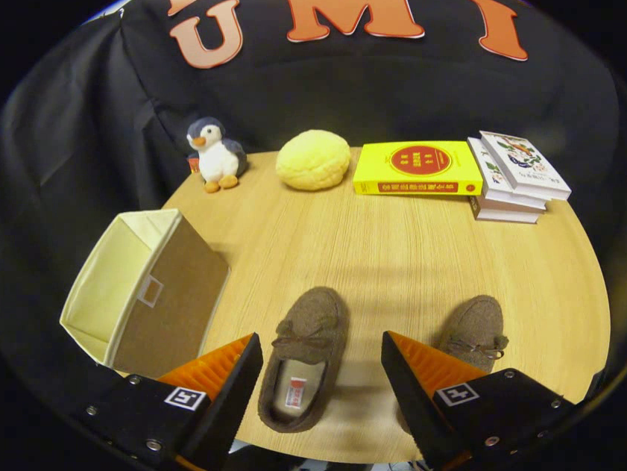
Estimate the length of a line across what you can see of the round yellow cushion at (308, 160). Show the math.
Physical size ≈ 16.3 cm
Edges: (276, 160), (350, 160)
Apparent size = 350 − 276 = 74 px
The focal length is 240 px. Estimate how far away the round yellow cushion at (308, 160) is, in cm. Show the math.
Depth = focal length × physical size ÷ apparent size = 240 × 16.3 ÷ 74 = 52.9 cm
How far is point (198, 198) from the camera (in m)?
0.651
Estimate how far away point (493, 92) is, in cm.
43.5
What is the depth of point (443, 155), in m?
0.491
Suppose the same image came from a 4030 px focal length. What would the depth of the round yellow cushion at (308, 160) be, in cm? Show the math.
Depth = focal length × physical size ÷ apparent size = 4030 × 16.3 ÷ 74 = 887.7 cm
